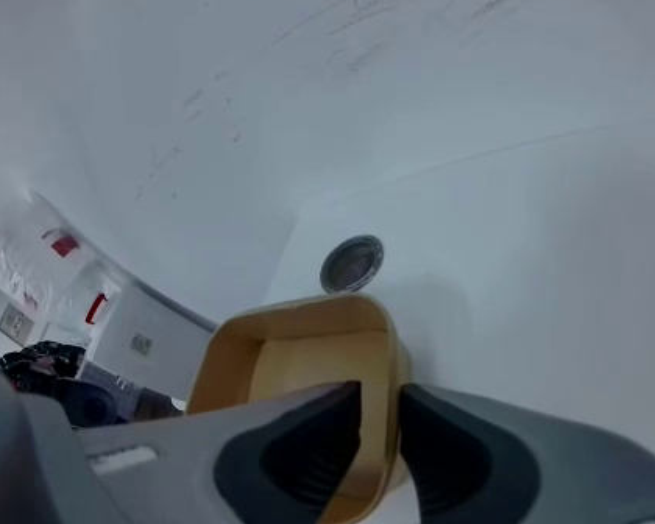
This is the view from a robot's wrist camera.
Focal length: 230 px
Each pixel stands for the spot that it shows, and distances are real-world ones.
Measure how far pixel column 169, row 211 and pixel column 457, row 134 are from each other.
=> 476 mm
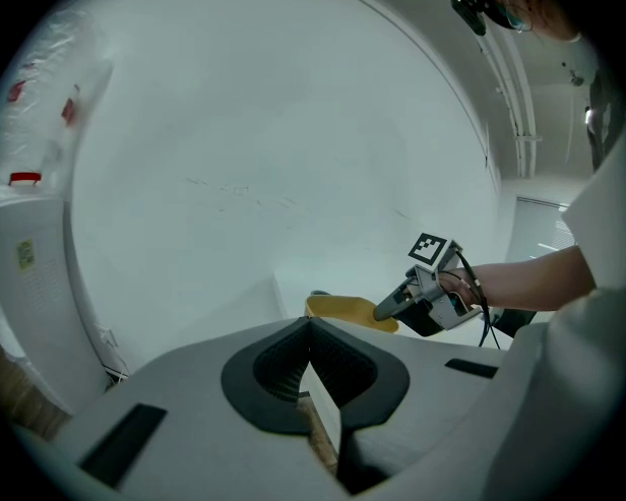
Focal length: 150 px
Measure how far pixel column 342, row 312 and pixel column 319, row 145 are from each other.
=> 438 mm
